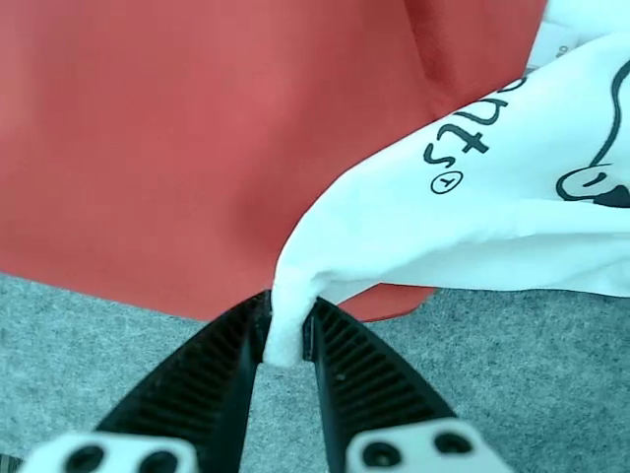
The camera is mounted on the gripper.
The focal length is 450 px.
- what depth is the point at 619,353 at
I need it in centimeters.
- 21.9 centimeters.
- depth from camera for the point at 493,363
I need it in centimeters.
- 22.6 centimeters.
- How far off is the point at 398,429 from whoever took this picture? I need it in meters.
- 0.078 meters.
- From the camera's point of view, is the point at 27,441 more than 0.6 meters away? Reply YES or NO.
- NO.
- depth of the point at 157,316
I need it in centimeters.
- 23.5 centimeters.
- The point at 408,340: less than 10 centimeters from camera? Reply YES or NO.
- NO.
